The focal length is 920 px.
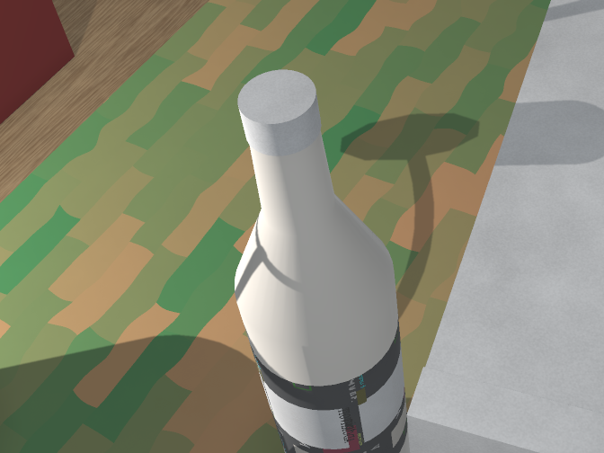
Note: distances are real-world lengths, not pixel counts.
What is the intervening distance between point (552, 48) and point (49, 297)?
0.443m

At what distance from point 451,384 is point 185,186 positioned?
0.484 meters

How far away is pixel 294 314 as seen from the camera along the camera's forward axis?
1.320ft

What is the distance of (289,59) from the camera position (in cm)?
82.5

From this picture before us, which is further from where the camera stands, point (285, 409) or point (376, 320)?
point (285, 409)

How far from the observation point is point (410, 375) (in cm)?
60.4

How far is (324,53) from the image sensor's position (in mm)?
824

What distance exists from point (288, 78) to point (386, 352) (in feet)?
0.514

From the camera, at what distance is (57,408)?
62.2 centimetres

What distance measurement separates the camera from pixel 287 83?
0.349 meters

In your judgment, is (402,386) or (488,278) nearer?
(488,278)

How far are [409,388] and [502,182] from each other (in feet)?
0.948

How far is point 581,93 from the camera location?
360mm

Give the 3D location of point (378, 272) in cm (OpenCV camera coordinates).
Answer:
(3.5, 2.1, 41.4)

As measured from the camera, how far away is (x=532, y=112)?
0.356 metres

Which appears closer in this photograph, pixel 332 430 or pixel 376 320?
pixel 376 320

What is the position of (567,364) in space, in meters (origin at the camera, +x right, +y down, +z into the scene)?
(0.082, 0.043, 0.286)

